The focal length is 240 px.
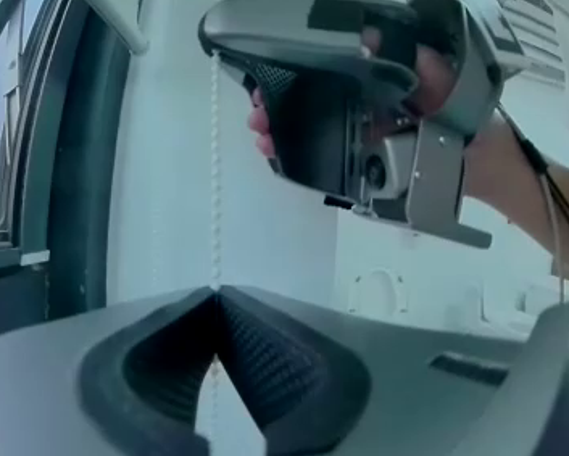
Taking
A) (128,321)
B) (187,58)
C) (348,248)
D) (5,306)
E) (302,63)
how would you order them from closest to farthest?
(128,321) → (302,63) → (5,306) → (187,58) → (348,248)

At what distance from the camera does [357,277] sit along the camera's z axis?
1.652m

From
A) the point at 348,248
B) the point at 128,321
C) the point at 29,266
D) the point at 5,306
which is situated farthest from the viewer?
the point at 348,248

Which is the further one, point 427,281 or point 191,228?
point 427,281

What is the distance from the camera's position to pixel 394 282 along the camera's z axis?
5.421 feet

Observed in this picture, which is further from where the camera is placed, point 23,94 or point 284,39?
point 23,94

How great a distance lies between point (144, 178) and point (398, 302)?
1.783 meters

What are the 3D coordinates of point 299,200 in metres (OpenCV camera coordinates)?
(0.014, -0.025, 0.229)

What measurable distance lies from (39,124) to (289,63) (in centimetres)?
21.7

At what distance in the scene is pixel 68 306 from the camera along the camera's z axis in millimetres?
186

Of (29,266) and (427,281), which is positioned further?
(427,281)

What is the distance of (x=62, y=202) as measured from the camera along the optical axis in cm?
17.4

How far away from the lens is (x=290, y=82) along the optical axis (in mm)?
122

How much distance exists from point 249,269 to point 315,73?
17.8cm

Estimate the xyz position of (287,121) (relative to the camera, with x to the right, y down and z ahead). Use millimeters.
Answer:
(4, -61, 134)

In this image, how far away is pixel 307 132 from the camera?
13.9 centimetres

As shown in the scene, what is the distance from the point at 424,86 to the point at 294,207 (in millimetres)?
150

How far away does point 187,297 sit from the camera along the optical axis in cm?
10.0

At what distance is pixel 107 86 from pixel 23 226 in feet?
0.536

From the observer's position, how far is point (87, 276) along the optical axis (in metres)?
0.188

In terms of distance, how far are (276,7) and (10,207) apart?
256 millimetres

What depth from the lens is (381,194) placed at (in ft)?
0.396

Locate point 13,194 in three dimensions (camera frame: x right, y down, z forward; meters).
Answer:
(-0.227, -0.015, 0.125)
